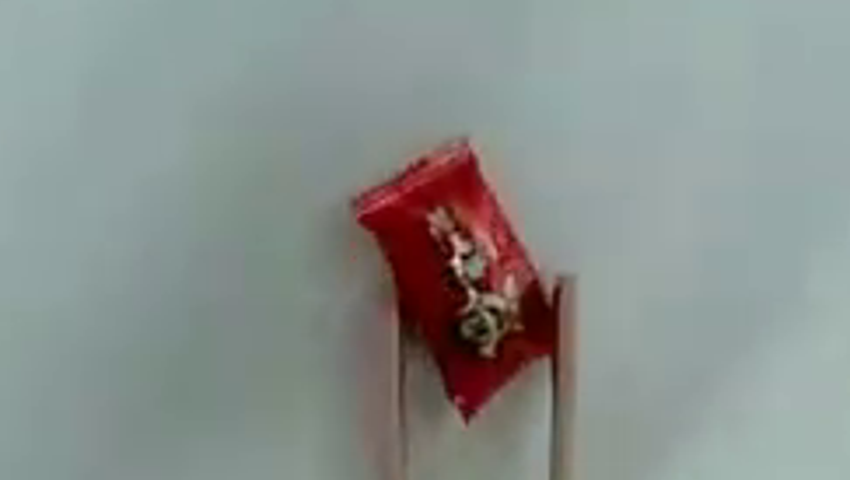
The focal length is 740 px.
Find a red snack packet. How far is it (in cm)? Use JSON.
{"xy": [473, 296], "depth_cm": 12.4}
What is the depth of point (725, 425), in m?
0.144
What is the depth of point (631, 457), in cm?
14.2
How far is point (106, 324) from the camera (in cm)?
13.0
